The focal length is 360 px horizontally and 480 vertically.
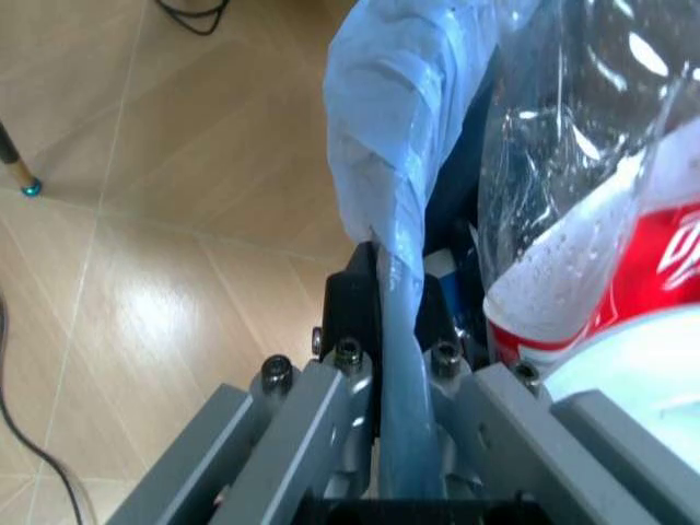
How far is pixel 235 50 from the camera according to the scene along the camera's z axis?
0.912m

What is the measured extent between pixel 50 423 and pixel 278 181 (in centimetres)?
59.0

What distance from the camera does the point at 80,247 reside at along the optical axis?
748mm

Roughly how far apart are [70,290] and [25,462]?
0.247 metres

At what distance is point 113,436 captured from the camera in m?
0.708

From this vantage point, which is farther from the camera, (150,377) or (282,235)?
(282,235)

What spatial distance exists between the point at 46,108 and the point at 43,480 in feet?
1.869

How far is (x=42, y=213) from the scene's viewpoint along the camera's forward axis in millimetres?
740

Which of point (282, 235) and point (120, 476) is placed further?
point (282, 235)

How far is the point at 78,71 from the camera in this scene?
31.52 inches

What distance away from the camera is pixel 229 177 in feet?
2.816

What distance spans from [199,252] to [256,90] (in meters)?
0.342

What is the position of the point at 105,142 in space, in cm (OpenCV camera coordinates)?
(-54.2, -20.1, 79.3)

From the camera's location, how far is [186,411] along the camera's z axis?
2.457ft

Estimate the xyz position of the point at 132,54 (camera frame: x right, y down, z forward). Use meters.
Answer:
(-0.509, -0.369, 0.839)

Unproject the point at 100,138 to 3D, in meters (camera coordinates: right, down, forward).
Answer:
(-0.553, -0.208, 0.791)

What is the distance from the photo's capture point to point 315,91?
952 mm

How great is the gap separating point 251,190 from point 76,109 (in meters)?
0.394

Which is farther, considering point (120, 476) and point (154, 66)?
point (154, 66)

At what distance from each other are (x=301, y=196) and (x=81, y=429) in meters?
0.584

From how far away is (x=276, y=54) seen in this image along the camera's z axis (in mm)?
940
